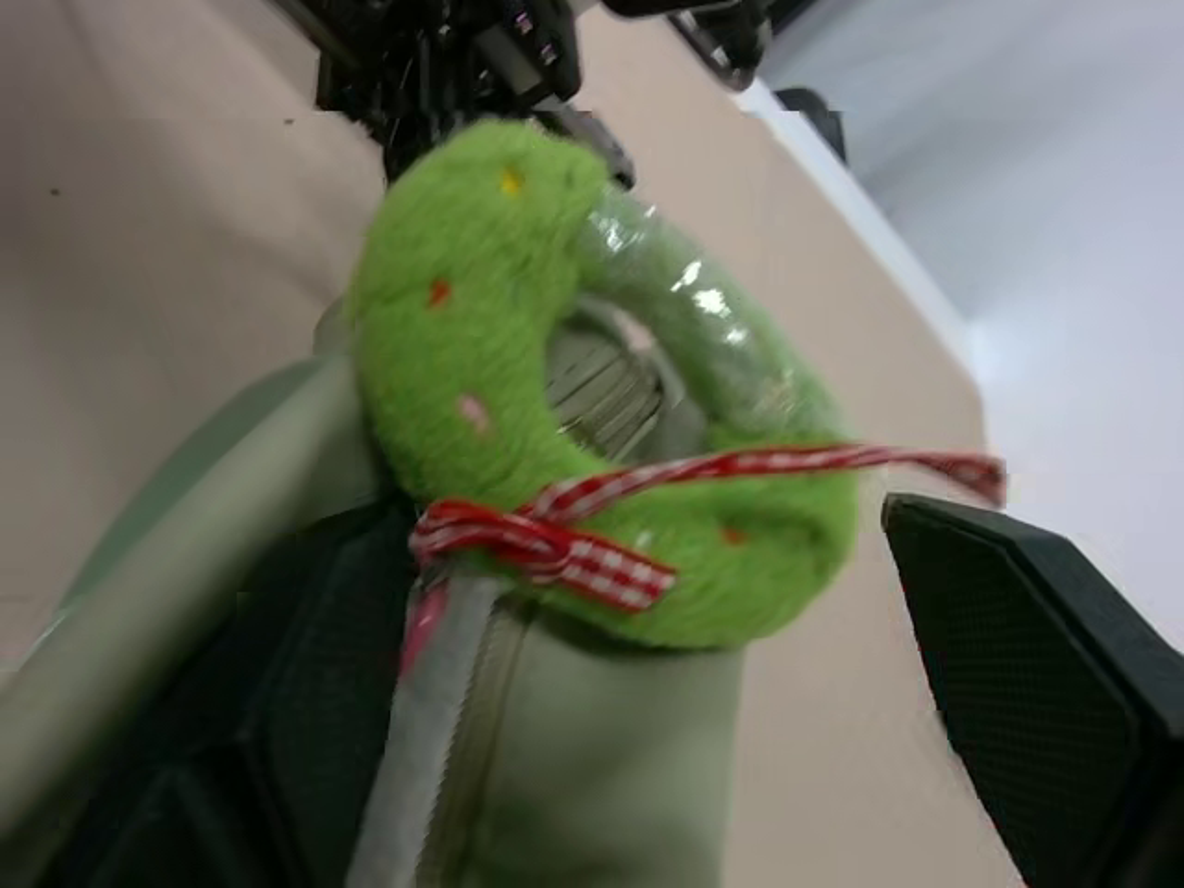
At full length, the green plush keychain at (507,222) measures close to 0.080 meters.
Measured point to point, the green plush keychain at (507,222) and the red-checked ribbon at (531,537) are 0.041 meters apart.
